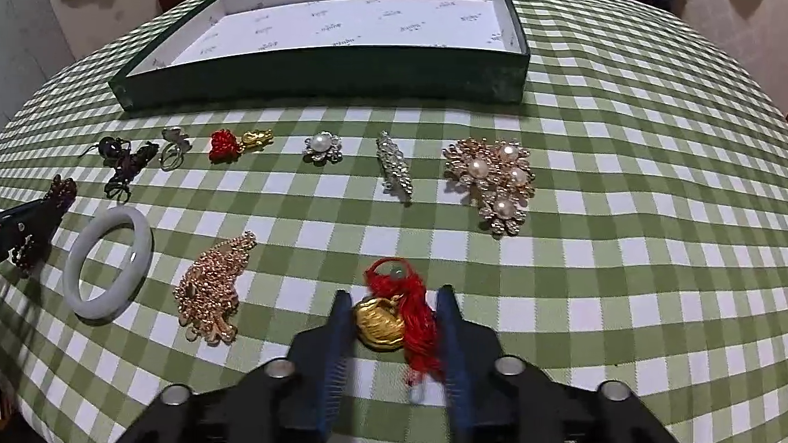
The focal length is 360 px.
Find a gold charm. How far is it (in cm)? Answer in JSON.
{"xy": [378, 319], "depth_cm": 12.4}
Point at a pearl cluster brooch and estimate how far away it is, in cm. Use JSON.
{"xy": [494, 173], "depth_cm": 15.9}
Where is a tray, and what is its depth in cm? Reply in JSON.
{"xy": [391, 32], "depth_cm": 27.6}
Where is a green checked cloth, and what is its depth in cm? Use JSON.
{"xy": [681, 259], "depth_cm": 13.1}
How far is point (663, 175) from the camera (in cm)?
16.4
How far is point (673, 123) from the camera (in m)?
0.194
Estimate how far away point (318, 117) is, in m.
0.208
